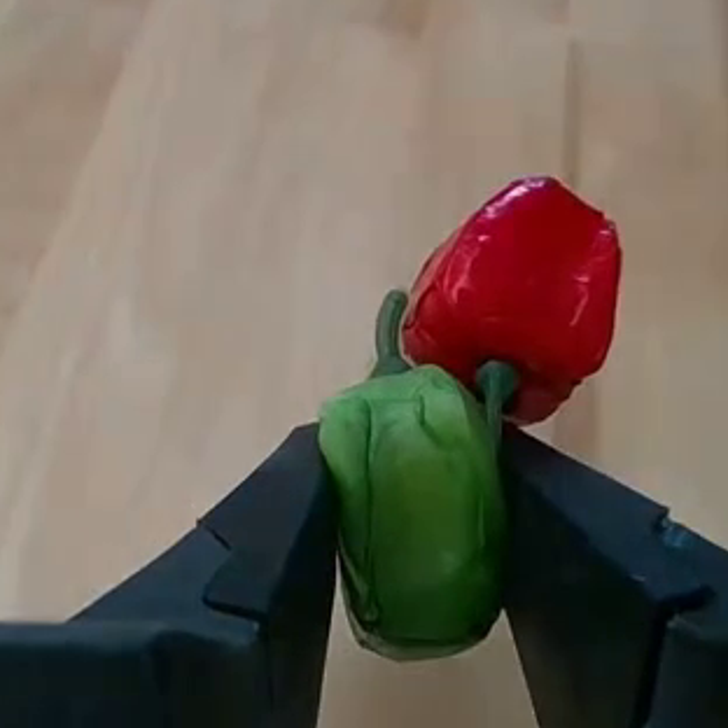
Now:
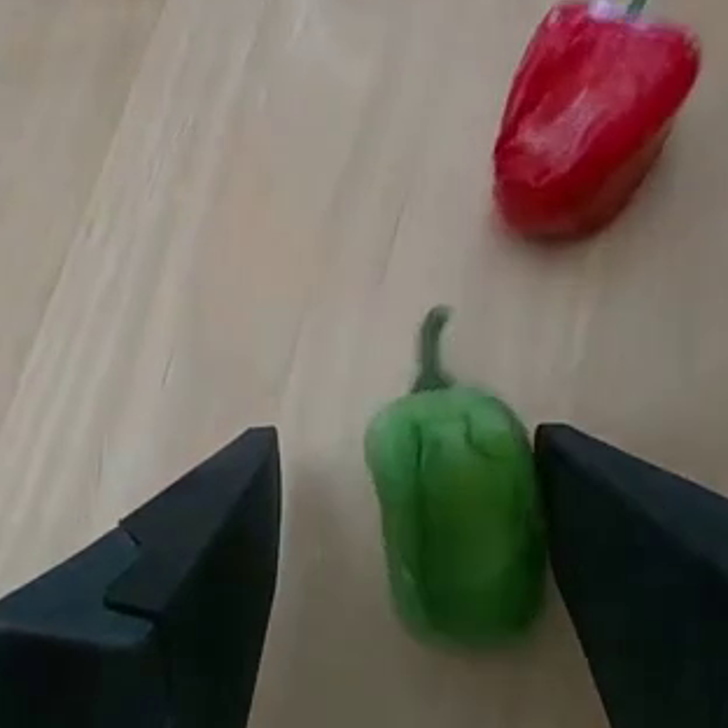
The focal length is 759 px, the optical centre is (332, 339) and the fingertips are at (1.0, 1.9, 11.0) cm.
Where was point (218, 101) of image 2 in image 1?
[52, 400]
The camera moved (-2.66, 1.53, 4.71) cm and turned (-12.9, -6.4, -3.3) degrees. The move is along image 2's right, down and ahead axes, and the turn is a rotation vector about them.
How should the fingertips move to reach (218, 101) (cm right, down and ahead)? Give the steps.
Match in image 1: (52, 400)
Lens distortion: small
With the camera's turn undone = (52, 400) rotated by (12.9, 6.4, 3.3) degrees = (145, 215)
Shift in y = 215 - 101 = 114 px
Pixels from centre = 215 - 339 = -124 px
Depth = (focal length · move down - pixels from centre · move ahead) / shift = (759 · 1.53 - (-124) · 4.71) / 114 = (1161.27 - (-584.04)) / 114 = 1745.31 / 114 = 15.3 cm
Right of the camera = (x - centre x) · depth / focal length = (218 - 332) · 15.3 / 759 = -2.3 cm
Down from the camera = (y - centre y) · depth / focal length = (101 - 339) · 15.3 / 759 = -4.8 cm
From the fingertips = (right, down, depth) - fingertips = (-2.3, -4.8, 15.3) - (1.0, 1.9, 11.0) = (-3.3, -6.7, 4.3) cm
Would closing now pinch that exact spot? no
